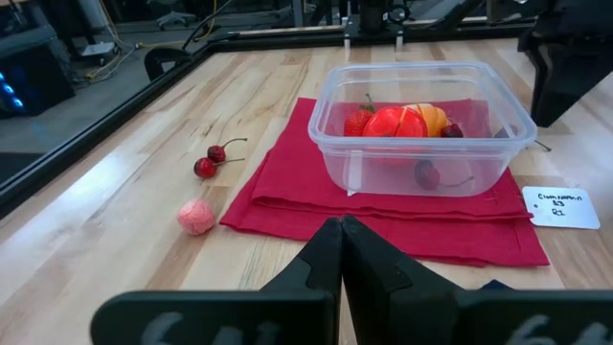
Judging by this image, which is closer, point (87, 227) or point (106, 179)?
point (87, 227)

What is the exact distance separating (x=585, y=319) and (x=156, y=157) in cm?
41.8

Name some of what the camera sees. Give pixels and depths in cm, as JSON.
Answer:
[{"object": "white label card", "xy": [561, 207], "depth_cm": 25.7}]

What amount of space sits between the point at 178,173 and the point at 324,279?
0.331 meters

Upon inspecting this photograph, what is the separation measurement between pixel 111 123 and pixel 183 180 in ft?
0.685

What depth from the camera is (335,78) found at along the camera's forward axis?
36.5 centimetres

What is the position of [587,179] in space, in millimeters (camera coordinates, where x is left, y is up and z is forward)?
(-262, -4, 289)

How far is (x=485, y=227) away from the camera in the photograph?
0.248 metres

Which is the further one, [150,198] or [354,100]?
[354,100]

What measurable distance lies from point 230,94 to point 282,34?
1.086ft

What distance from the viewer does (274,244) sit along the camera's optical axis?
259 mm

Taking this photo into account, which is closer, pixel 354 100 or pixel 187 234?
pixel 187 234

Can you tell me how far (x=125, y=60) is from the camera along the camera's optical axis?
3.894 metres

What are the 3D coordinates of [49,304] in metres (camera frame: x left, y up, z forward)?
(0.196, -0.097, 0.231)

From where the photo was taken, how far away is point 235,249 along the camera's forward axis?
0.259m

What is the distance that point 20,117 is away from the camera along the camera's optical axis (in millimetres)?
2754

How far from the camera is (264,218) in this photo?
280 mm

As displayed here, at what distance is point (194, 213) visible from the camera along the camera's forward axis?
10.47 inches
